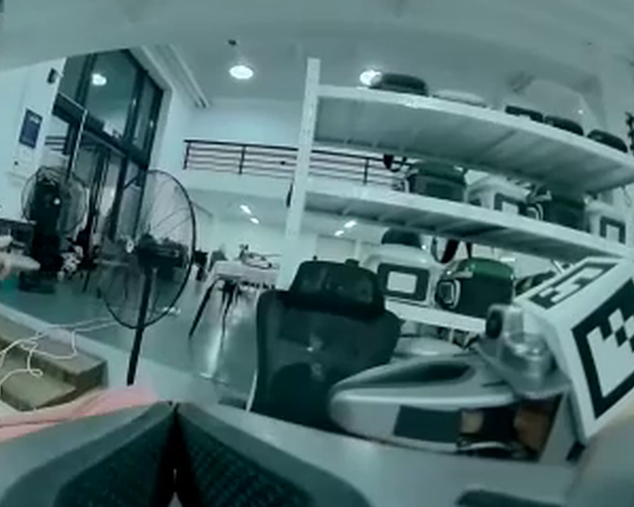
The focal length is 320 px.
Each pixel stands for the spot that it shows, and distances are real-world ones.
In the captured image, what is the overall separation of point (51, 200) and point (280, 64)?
17.002 feet

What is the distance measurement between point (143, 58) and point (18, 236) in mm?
4616

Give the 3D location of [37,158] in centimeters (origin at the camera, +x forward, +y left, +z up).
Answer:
(289.0, 343.9, 128.4)

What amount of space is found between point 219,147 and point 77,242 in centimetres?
447.7

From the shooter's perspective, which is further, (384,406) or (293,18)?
(293,18)

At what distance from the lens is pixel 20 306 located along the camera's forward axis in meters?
2.00

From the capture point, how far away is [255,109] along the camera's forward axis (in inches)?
292.36

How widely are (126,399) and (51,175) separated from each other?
4.32 meters

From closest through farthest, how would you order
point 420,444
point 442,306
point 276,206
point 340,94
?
point 420,444 → point 340,94 → point 442,306 → point 276,206

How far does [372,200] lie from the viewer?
4.542ft

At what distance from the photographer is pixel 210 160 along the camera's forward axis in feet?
24.18

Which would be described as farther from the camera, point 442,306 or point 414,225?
point 414,225

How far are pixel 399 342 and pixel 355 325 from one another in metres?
0.49

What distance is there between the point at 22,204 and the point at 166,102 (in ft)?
15.23

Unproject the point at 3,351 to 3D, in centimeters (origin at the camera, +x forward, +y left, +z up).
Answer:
(141.2, 204.3, -73.6)

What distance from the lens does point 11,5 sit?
1407mm

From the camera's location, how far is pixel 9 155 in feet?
7.93

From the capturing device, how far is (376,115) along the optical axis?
1.57 m

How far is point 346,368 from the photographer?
1.21 m

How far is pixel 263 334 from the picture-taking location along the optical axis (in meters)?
1.16

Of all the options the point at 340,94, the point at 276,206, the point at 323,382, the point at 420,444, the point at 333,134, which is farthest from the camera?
the point at 276,206

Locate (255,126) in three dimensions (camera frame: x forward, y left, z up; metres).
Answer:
(7.404, 1.322, 3.075)

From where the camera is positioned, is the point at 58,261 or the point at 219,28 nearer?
the point at 219,28
